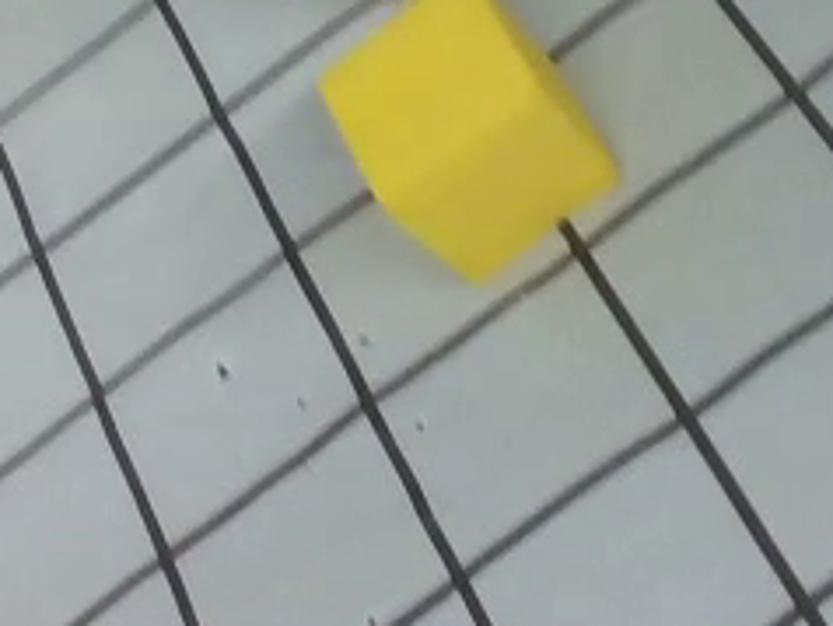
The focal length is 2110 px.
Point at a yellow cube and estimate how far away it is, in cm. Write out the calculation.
Location: (460, 117)
Edges: (386, 26), (541, 233)
Span in the image = sqrt((541 - 386)**2 + (233 - 26)**2) = 259 px
Real span ~ 4.8 cm
Distance from the camera = focal length * real span / span in the image = 2110 * 4.8 / 259 = 39.1 cm
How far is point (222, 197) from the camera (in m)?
0.432
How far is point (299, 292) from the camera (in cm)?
41.2
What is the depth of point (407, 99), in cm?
37.6
